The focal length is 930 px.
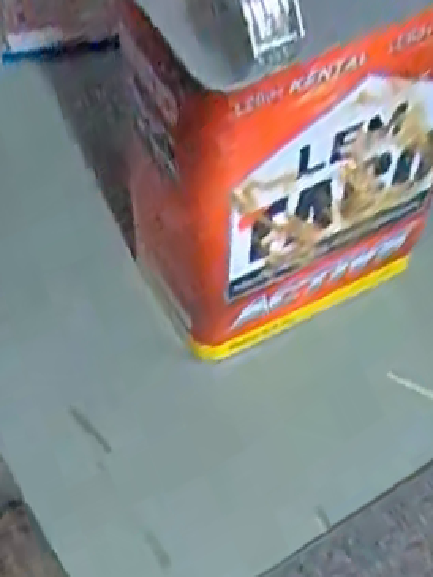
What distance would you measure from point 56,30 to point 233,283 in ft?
1.00

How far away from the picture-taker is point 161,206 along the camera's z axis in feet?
1.76

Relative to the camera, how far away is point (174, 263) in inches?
22.28

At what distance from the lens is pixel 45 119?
79.0 cm

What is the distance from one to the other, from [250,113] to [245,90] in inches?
0.64

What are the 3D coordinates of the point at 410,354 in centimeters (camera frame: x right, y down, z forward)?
(16.9, 5.9, 82.8)

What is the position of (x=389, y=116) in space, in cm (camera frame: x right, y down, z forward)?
(8.3, -8.3, 47.1)

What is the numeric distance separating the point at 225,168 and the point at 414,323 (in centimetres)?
41.5

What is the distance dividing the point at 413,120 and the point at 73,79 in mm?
363

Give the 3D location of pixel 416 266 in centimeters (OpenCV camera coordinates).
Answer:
(16.2, -1.7, 78.2)

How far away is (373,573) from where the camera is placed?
52.2 centimetres

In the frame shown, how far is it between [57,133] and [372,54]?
1.403 ft

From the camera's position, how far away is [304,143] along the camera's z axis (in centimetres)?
45.3

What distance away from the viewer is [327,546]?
0.53 metres

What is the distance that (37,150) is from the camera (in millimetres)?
802

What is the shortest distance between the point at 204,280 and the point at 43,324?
15.49 inches

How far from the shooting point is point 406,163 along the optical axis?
51.6cm

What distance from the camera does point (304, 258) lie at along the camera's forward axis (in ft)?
1.78
